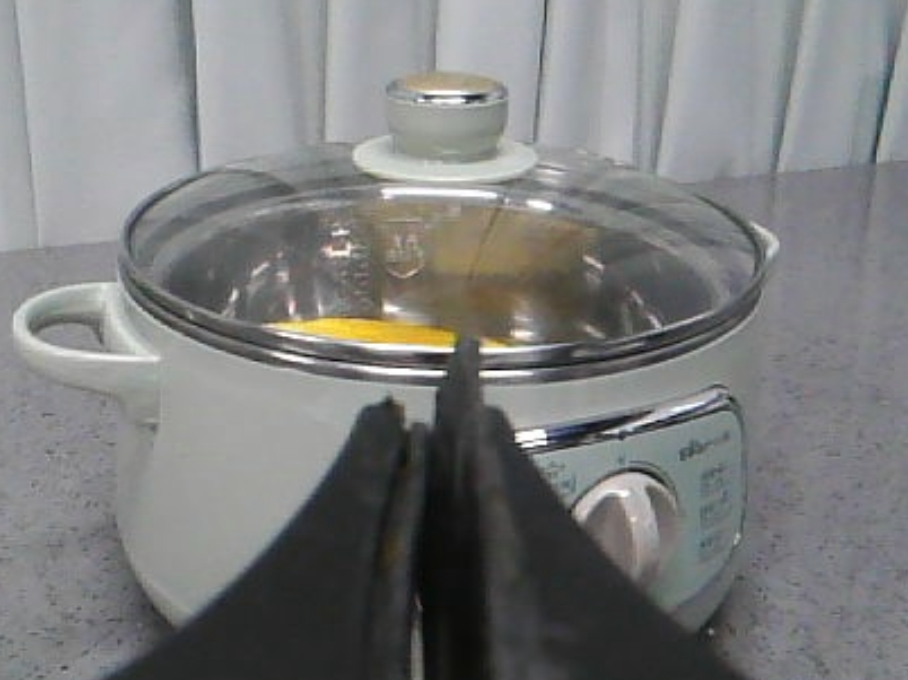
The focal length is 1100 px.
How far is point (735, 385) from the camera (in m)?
0.369
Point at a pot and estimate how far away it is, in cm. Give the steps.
Location: (601, 346)
Endpoints: (16, 344), (755, 350)
Size in pixels = √((755 - 16)² + (350 - 344)²) = 739 px
Physical size ≈ 24.2 cm
Depth = focal length × physical size / size in pixels = 1100 × 24.2 / 739 = 36.0 cm
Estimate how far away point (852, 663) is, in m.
0.405
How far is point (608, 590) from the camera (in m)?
0.081
